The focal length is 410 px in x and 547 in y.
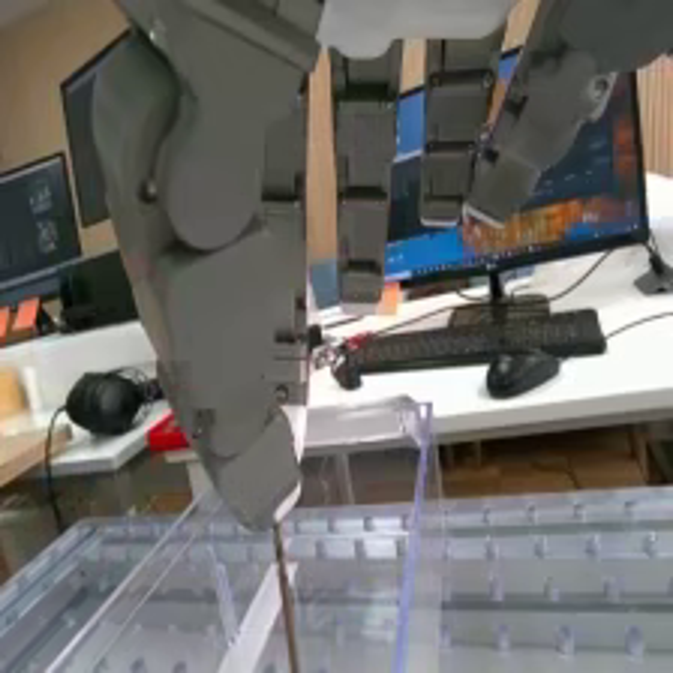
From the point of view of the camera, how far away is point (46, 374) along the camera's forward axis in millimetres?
1088

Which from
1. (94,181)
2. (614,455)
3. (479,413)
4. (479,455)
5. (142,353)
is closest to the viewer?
(479,413)

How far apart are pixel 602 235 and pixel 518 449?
119.1 centimetres

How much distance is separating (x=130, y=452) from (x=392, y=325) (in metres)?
0.604

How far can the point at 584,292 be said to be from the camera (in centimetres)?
87.7

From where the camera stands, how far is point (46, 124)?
3.461 meters

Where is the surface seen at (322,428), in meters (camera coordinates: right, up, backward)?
(-0.011, -0.042, -0.249)

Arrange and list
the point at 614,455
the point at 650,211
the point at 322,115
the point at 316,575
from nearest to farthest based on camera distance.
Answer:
1. the point at 316,575
2. the point at 650,211
3. the point at 614,455
4. the point at 322,115

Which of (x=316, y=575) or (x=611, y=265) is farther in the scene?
(x=611, y=265)

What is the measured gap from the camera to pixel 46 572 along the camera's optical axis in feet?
0.964

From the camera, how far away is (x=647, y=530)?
205mm

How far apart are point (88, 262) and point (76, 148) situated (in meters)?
0.376

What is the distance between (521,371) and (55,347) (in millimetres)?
1103

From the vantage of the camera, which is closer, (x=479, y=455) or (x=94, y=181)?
(x=94, y=181)

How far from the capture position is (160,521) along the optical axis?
1.061 feet

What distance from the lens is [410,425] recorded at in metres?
0.229

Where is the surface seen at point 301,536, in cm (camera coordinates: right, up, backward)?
(-2.5, -9.5, -25.8)

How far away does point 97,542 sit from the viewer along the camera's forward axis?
0.315m

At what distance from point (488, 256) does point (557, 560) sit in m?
0.696

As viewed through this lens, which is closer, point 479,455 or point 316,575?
point 316,575

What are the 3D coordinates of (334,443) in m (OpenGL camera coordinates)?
(-0.004, -0.049, -0.249)

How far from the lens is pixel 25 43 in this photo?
3396 millimetres

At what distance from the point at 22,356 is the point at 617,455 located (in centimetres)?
196.9
